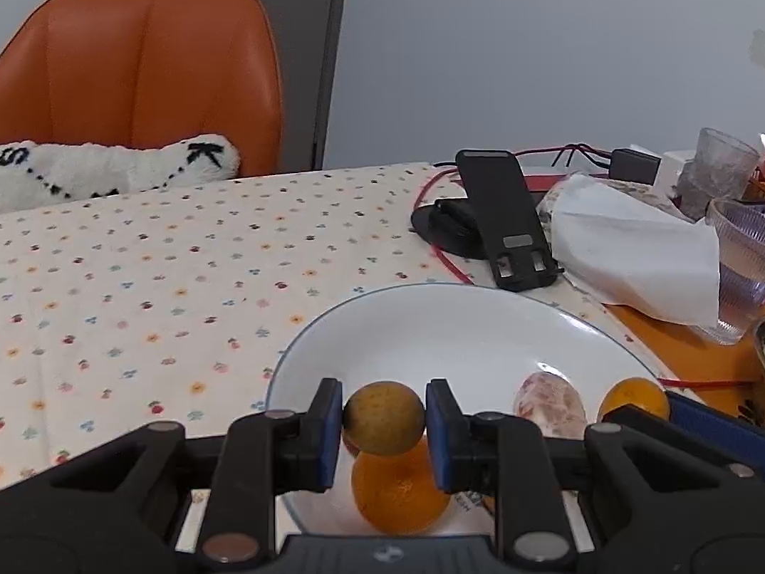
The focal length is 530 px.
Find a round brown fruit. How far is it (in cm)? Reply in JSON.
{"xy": [382, 412], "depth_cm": 14.6}
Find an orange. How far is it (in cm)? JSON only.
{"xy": [398, 496], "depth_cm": 18.6}
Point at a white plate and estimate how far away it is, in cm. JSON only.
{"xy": [477, 338], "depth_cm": 30.0}
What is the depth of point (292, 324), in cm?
31.7
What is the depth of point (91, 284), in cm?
31.5
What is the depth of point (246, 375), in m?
0.275
